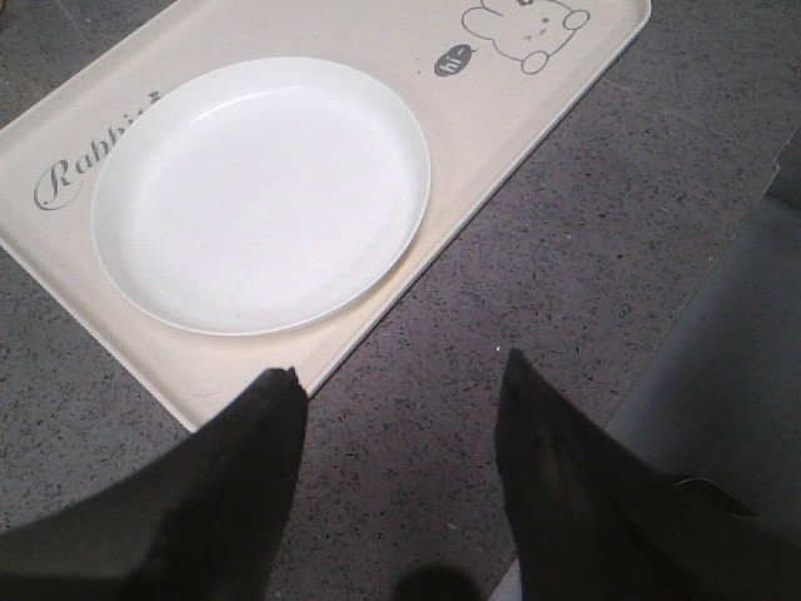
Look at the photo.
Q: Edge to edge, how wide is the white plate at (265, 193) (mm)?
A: 183 millimetres
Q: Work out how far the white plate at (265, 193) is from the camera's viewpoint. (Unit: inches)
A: 13.8 inches
